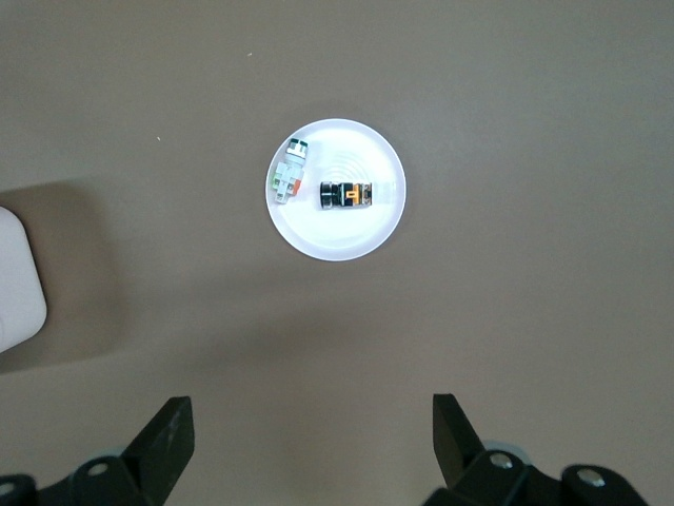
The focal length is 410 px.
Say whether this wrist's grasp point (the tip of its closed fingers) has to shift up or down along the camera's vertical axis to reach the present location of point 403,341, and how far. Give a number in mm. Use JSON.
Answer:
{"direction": "down", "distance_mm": 61}

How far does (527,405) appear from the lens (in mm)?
577

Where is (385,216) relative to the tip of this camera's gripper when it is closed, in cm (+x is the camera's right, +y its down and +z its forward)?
(7.3, -11.1, 38.3)

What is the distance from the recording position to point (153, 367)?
1.951ft

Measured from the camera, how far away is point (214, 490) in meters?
0.62

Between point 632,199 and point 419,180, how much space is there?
28.1cm

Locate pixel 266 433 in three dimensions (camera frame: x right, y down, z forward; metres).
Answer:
(-0.107, 0.265, 0.600)

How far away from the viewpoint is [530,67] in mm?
518

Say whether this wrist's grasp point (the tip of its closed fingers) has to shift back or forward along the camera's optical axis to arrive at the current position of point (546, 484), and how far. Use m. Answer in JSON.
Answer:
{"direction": "back", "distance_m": 0.062}

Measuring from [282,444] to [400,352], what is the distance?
8.81 inches

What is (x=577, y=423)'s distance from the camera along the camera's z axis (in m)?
0.58

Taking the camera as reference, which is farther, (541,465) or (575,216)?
(541,465)

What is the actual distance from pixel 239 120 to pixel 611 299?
559 mm

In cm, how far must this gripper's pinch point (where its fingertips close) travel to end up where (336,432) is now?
47.6

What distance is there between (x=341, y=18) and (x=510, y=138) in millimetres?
268

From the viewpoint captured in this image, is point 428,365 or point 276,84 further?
point 428,365

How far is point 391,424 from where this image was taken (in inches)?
23.20

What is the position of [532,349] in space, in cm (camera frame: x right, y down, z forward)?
(26.9, 13.2, 56.5)

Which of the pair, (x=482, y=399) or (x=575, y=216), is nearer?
(x=575, y=216)

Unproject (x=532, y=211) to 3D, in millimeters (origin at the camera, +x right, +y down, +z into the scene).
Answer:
(257, -58, 541)

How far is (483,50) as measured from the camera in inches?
20.39

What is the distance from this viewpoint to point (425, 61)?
1.716ft

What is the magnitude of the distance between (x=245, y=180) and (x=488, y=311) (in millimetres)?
377

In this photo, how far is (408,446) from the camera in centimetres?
59.3

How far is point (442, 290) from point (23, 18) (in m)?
0.67
